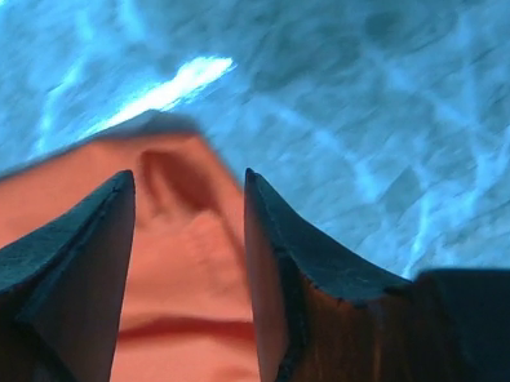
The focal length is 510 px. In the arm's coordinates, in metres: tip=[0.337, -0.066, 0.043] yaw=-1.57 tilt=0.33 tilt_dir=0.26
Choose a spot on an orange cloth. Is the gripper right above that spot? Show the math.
Orange cloth: pixel (185, 372)
Going straight down, the gripper lands at: (200, 121)
Offset right in the picture ≈ -0.009 m
Offset up in the picture ≈ -0.149 m
Picture right, in the arm's axes = (cos(yaw), sin(yaw)) = (cos(-1.57), sin(-1.57)) = (0.001, -1.000)
Picture up, in the arm's axes = (-sin(yaw), cos(yaw)) = (1.000, 0.001)
Move = offset right × picture right + offset up × picture up = -0.009 × (0.001, -1.000) + (-0.149) × (1.000, 0.001) = (-0.149, 0.009) m
New position = tip + move = (0.337, -0.066) + (-0.149, 0.009) = (0.188, -0.057) m
Distance to move = √((-0.149)² + 0.009²) = 0.149 m
Lined up (within 0.02 m)? 0.149 ≥ 0.02, so no
